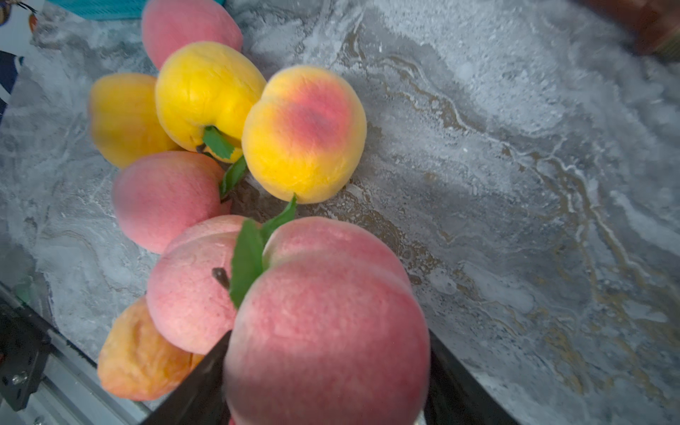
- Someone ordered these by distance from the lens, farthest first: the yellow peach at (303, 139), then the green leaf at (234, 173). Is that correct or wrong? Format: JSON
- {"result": "wrong"}
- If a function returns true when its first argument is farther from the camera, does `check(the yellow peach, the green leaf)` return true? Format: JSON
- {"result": "no"}
